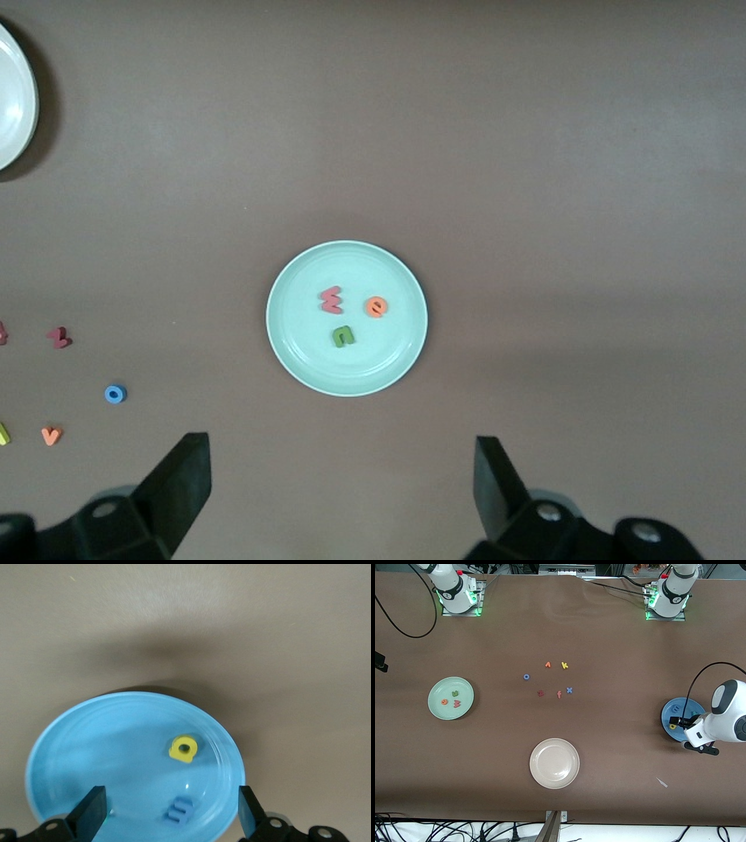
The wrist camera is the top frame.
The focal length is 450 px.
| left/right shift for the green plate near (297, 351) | left 8.6 centimeters |
